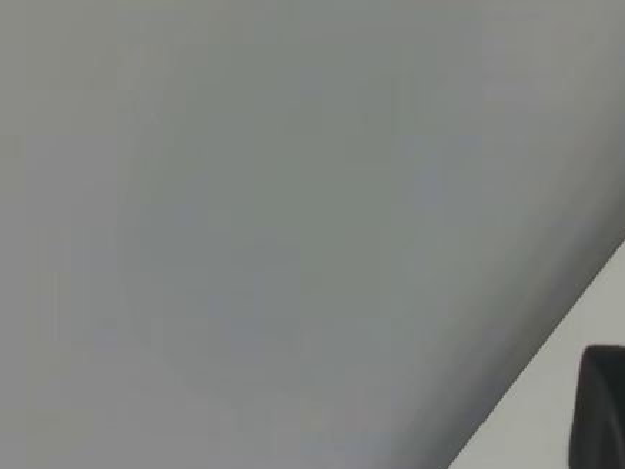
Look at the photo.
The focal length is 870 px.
Input: What distance separates the spot at pixel 316,141 from the camera?
A. 57.4 cm
B. 111.5 cm
Output: A
Input: How far does the camera sit from the spot at pixel 23,151?
A. 22.9 cm
B. 48.6 cm
Output: B
Input: Estimate how far from the lens the spot at pixel 32,151 is.
A. 98.5 cm
B. 12.0 cm
C. 48.8 cm
D. 24.2 cm
Output: C
Input: Where along the depth axis is the spot at pixel 545,245, counting from the camera?
A. 71.7 cm
B. 117.1 cm
Output: A
Input: How far away does the spot at pixel 151,448 sit from the point where this was shot?
A. 63.0 cm
B. 111.1 cm
Output: A
Input: What's the camera depth reading for the spot at pixel 595,190?
A. 260.1 cm
B. 136.0 cm
C. 71.1 cm
Output: C
Input: Checking: how far is the spot at pixel 598,117 from my camera right now?
A. 135.6 cm
B. 67.6 cm
Output: B
Input: Estimate how far the spot at pixel 316,141 lies from the spot at pixel 23,151 in the physical scene.
A. 18.6 cm
B. 10.2 cm
Output: A
